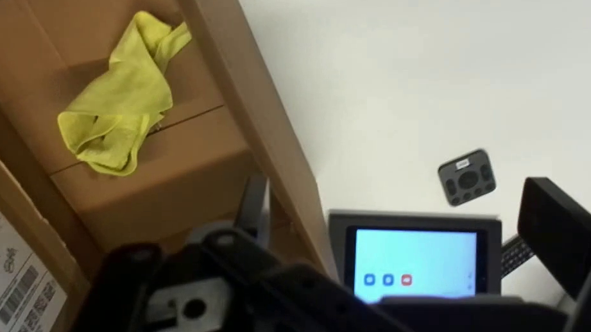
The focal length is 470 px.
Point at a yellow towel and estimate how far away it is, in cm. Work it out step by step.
Pixel: (129, 87)
Edge pixels: (84, 163), (166, 24)
Size in pixels = √((166 − 84)² + (163 − 24)²) = 161 px
Physical size ≈ 19.7 cm
Depth = focal length × physical size / size in pixels = 470 × 19.7 / 161 = 57.5 cm
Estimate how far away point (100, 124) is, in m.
0.576
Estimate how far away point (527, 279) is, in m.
0.871
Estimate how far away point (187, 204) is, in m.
0.740
